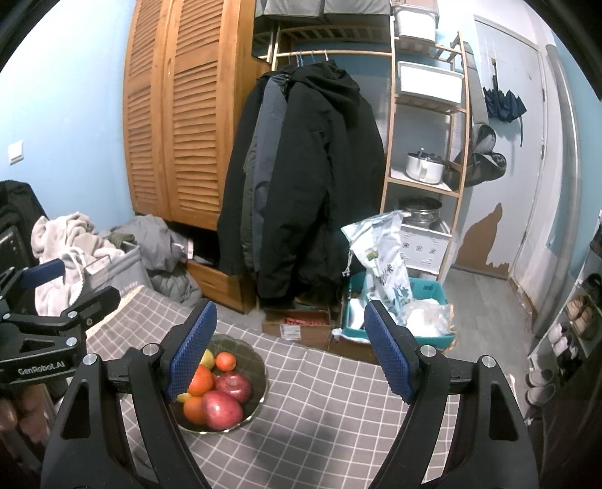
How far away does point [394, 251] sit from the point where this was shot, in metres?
0.689 metres

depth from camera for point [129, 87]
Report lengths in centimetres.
76.7 centimetres

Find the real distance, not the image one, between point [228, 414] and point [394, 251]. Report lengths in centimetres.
63.6 centimetres

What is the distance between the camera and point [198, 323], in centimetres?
8.6 centimetres

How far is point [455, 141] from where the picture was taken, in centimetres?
78.0 centimetres

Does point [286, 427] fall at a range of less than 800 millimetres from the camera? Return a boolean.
true

